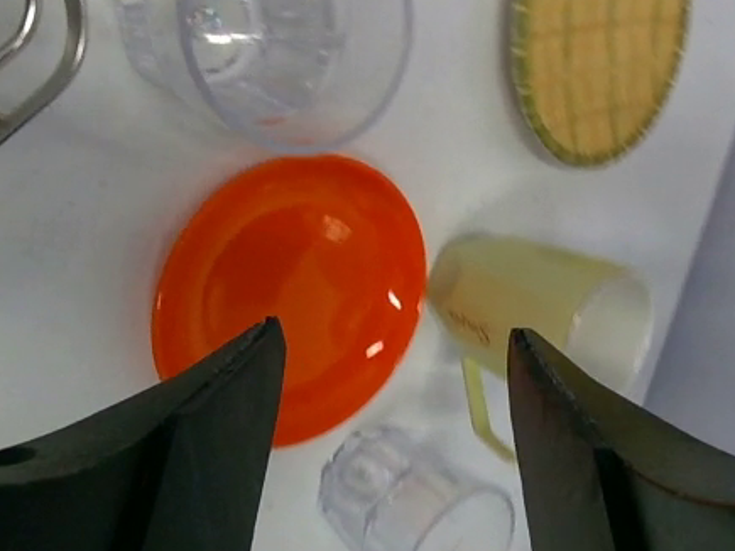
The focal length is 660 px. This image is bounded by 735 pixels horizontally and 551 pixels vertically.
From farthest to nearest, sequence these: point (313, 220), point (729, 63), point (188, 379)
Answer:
1. point (729, 63)
2. point (313, 220)
3. point (188, 379)

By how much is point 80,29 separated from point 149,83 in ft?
0.10

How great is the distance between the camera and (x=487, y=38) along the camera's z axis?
366 millimetres

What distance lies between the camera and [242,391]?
0.391ft

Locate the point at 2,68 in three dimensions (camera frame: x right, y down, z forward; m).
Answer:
(-0.128, -0.073, 0.239)

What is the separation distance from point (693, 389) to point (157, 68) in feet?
1.89

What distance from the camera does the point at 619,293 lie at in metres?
0.33

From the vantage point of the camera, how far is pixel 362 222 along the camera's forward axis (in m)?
0.34

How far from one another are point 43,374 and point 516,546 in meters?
0.42

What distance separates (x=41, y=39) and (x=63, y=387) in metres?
0.14

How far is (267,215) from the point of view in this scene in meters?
0.31

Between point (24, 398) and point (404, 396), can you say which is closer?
point (24, 398)

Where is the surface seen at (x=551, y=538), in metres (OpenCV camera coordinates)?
(0.028, 0.041, 0.101)

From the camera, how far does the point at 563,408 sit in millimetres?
94

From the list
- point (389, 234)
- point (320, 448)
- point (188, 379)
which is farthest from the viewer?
point (320, 448)

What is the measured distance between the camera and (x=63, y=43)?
247 mm

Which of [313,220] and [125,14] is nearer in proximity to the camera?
[125,14]

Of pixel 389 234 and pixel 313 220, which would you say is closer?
pixel 313 220

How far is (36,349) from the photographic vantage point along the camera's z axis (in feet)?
0.90

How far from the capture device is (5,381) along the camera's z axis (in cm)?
27.2

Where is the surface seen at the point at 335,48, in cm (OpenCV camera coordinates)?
(-1.5, -10.7, 31.0)

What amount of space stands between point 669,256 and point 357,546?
15.00 inches

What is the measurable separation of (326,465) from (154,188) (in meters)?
0.19
